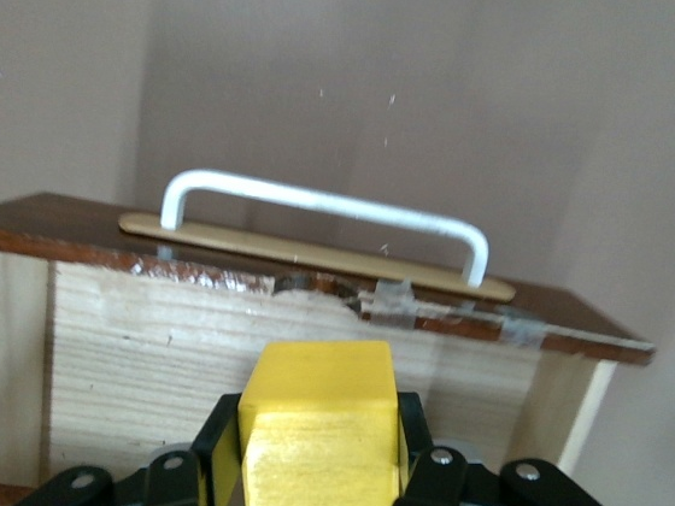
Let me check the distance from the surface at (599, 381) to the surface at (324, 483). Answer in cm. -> I'd say 17.6 cm.
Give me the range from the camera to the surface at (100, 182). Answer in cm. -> The camera is 37.4 cm from the surface at (100, 182).
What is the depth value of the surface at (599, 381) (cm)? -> Its depth is about 24.8 cm.
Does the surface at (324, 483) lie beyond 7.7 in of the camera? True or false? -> False.
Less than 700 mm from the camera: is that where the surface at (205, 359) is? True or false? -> True.
